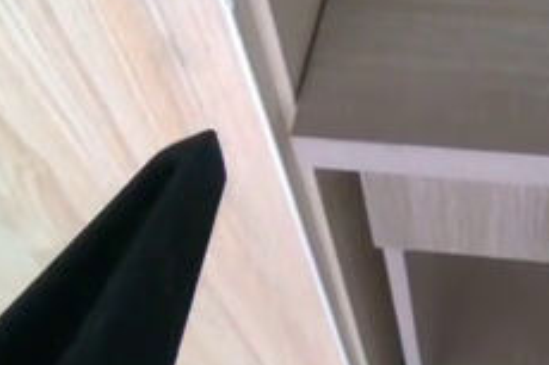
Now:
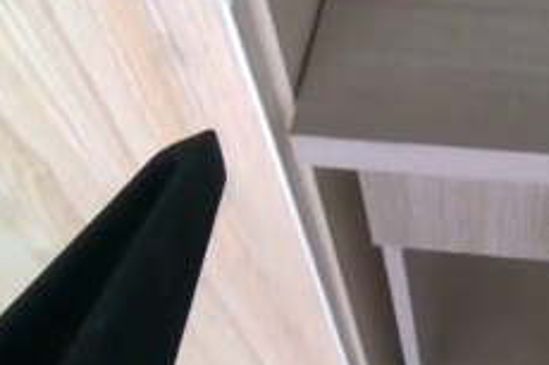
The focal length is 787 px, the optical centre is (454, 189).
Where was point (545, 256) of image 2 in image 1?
[546, 258]
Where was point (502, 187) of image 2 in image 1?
[503, 189]
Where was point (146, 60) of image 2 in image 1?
[147, 62]
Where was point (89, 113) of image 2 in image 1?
[90, 114]
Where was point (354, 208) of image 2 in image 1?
[355, 210]
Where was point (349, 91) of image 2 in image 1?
[350, 93]
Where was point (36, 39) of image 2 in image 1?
[38, 40]
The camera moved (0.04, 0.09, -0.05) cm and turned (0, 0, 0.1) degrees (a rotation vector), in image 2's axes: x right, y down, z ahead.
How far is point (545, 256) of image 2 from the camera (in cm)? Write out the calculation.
Match in image 1: (546, 258)
Lens distortion: small
Without the rotation = (546, 258) rotated by (0, 0, -0.1) degrees = (546, 258)
Disparity in y = 258 - 256 = 2 px, too small to triangulate
Depth: about 52.1 cm
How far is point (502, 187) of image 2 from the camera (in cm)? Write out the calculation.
Match in image 1: (503, 189)
Lens distortion: small
Without the rotation = (503, 189) rotated by (0, 0, -0.1) degrees = (503, 189)
Disparity in y = 189 - 187 = 2 px, too small to triangulate
Depth: about 44.9 cm
